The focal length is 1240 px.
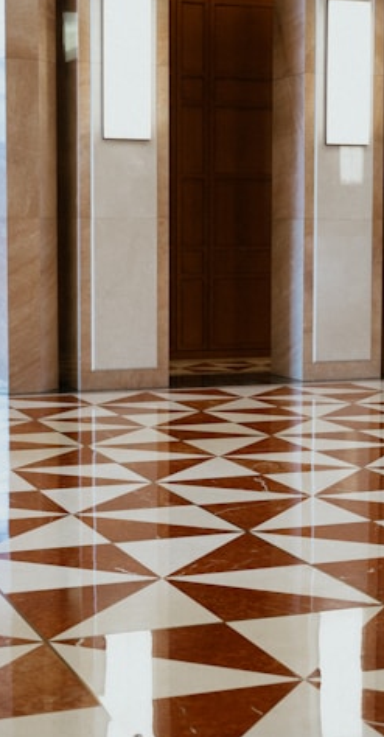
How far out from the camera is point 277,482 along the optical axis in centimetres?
502

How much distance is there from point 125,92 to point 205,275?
328 centimetres

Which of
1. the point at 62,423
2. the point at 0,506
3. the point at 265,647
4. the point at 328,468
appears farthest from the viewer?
the point at 62,423

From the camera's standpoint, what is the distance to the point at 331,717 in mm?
2488

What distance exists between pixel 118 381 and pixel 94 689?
5.89 meters

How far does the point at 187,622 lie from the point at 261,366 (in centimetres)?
726

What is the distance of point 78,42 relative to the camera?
814 centimetres

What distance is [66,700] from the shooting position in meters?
2.57

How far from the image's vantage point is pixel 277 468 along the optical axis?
210 inches

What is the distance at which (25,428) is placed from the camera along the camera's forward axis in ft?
21.5

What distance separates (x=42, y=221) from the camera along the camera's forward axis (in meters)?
8.17

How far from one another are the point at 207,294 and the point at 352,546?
7476 millimetres

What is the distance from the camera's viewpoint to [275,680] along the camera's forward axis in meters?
2.70

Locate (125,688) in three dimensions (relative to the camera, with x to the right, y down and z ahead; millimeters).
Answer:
(-142, 678, 2649)

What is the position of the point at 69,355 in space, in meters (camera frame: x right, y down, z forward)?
(-0.86, -0.09, 8.64)

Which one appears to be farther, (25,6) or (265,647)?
(25,6)

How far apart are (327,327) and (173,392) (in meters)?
1.35

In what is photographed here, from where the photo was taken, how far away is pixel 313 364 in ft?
29.5

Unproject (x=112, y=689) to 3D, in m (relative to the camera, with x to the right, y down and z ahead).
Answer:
(-0.17, 0.68, 2.64)

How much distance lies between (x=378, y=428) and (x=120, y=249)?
2.56 metres

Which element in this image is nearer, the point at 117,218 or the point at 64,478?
the point at 64,478

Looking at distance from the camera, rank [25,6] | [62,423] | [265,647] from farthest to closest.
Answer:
[25,6]
[62,423]
[265,647]

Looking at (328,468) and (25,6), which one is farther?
(25,6)
